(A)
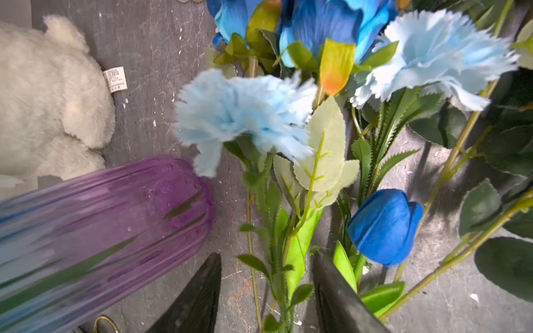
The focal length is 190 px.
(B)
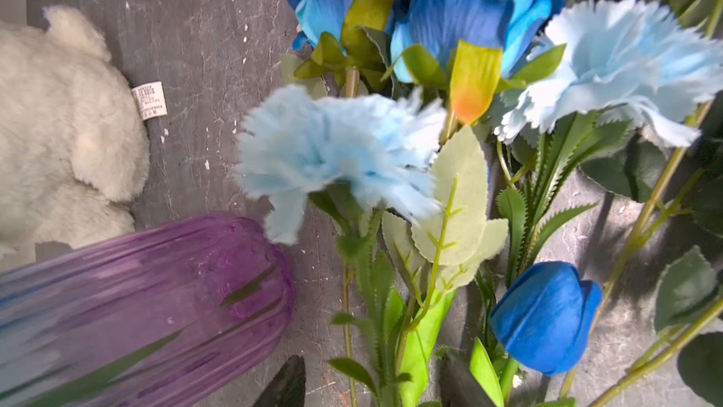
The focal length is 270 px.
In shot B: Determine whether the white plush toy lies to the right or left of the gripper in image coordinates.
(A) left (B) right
A
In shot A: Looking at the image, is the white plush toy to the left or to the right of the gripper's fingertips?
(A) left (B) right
A
